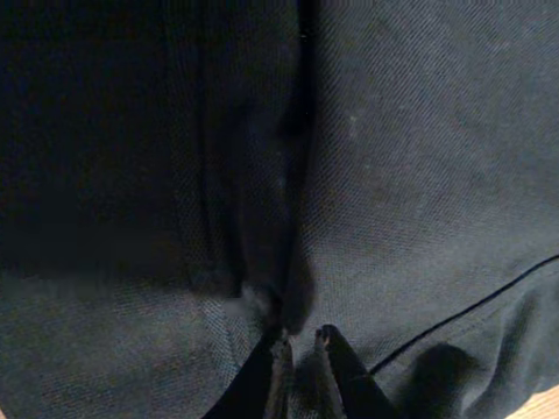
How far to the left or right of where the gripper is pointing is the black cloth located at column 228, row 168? 1.9 cm to the left.
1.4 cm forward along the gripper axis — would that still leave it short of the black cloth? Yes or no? yes
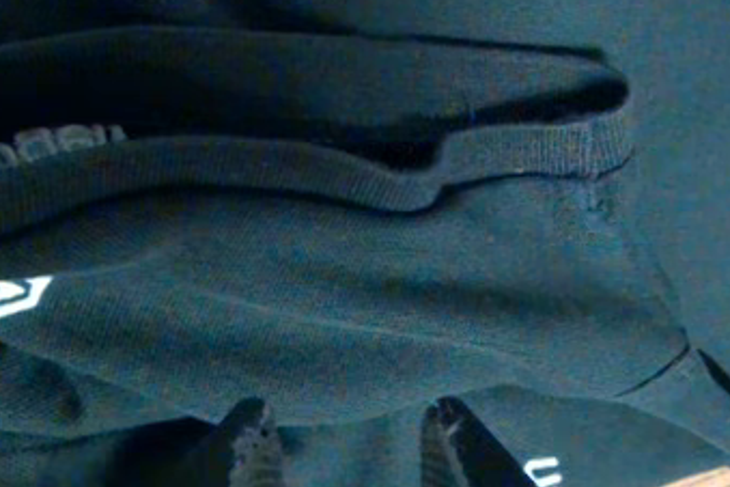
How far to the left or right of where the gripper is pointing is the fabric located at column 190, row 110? 3.3 cm to the left.
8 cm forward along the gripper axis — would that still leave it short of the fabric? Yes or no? no
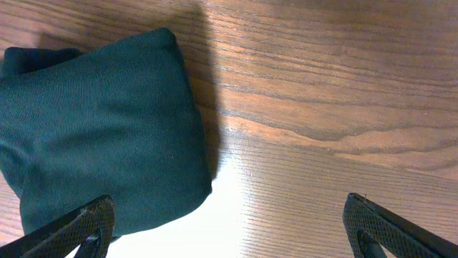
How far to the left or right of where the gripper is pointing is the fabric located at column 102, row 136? 9.8 cm to the left.
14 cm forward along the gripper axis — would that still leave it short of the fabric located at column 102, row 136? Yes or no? no
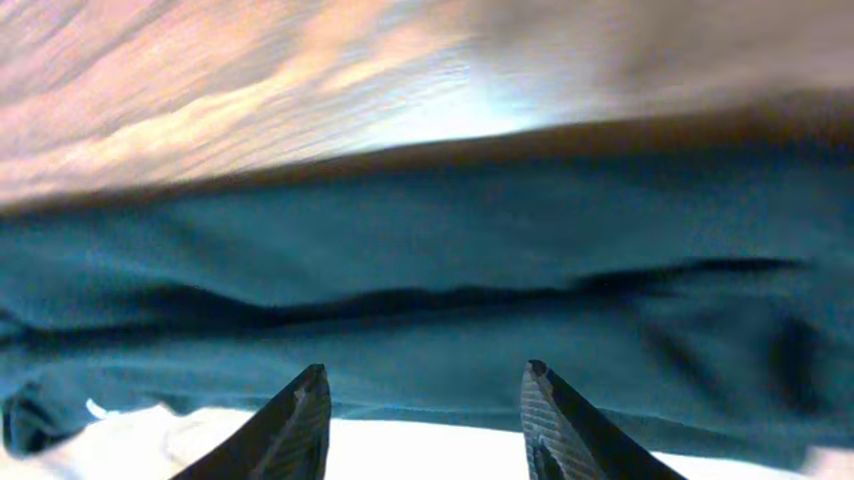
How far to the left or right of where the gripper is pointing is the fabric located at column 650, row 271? 8.1 cm to the right.
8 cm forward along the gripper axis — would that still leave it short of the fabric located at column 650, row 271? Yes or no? no
